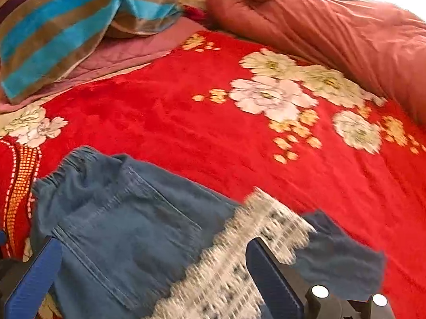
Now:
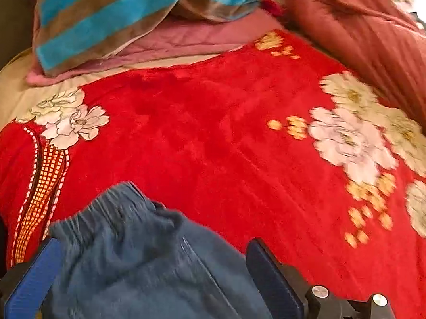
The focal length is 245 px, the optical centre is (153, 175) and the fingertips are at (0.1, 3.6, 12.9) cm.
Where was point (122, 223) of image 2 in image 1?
[83, 165]
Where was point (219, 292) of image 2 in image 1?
[167, 203]
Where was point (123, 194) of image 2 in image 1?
[82, 150]
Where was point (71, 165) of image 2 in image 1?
[43, 155]
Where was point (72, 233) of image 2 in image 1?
[48, 180]
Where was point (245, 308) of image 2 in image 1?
[192, 212]
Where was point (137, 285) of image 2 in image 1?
[101, 204]
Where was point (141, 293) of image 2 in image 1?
[105, 210]
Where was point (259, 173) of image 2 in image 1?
[189, 131]
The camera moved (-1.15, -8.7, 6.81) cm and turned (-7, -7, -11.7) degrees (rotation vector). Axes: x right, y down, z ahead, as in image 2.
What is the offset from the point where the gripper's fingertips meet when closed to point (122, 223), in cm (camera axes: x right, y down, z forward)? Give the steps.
Same point in image 1: (83, 165)
Lens distortion: small
With the camera's turn undone = (83, 165) rotated by (7, 7, 11.7) degrees = (120, 125)
Disparity in y = 125 − 223 = -98 px
Pixels from centre = 125 − 175 = -50 px
Depth = (focal length × move down − pixels from centre × move ahead) ÷ disparity = (245 × (-8.7) − (-50) × 6.81) ÷ (-98) = (-2131.5 − (-340.5)) ÷ (-98) = -1791 ÷ (-98) = 18.3 cm
Right of the camera = (x − centre x) × depth ÷ focal length = (122 − 153) × 18.3 ÷ 245 = -2.3 cm
Down from the camera = (y − centre y) × depth ÷ focal length = (223 − 175) × 18.3 ÷ 245 = 3.6 cm
From the fingertips = (right, down, depth) − fingertips = (-2.3, 3.6, 18.3) − (0.1, 3.6, 12.9) = (-2.4, 0.0, 5.4) cm
If I closed now, would that point be between the fingertips? no
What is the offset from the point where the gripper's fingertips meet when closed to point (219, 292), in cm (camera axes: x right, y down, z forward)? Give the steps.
Same point in image 1: (167, 203)
Lens distortion: too large to triangulate
Depth ≈ 16.9 cm
Right of the camera ≈ 5.1 cm
Down from the camera ≈ 9.1 cm
From the fingertips = (right, down, depth) − fingertips = (5.1, 9.1, 16.9) − (0.1, 3.6, 12.9) = (5.0, 5.5, 4.0) cm
If I closed now, would that point be between the fingertips? no
